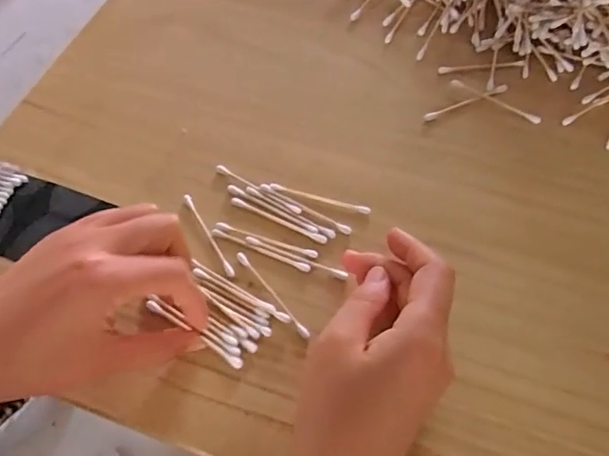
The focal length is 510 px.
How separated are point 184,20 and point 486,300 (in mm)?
353

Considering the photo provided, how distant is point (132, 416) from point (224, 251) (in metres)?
0.11

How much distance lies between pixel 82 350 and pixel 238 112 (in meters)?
0.23

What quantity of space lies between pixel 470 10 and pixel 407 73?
0.271 ft

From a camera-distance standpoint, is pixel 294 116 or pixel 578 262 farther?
pixel 294 116

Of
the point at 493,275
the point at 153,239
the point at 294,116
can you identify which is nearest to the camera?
the point at 153,239

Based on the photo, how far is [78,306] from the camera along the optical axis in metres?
0.24

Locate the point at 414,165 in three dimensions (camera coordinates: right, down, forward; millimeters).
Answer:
(79, -44, 367)

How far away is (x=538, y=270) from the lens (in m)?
0.32

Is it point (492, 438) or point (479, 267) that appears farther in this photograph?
point (479, 267)

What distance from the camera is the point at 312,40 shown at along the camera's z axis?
0.44 metres

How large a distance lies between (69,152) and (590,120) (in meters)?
0.39

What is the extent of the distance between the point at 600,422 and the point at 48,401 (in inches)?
31.71

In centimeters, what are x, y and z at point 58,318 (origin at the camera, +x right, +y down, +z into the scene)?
(-11.4, 4.2, 23.9)

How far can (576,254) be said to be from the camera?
1.075 feet

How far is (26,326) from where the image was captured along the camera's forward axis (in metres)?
0.24

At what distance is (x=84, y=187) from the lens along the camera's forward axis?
370mm

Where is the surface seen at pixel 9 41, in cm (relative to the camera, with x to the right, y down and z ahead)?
(-82.5, -52.1, 144.1)

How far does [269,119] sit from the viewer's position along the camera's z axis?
0.40 m

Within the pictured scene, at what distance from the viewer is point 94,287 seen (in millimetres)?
240

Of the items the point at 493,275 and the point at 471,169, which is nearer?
the point at 493,275

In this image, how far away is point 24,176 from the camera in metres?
0.37

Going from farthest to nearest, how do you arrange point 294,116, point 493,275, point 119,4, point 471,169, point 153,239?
1. point 119,4
2. point 294,116
3. point 471,169
4. point 493,275
5. point 153,239
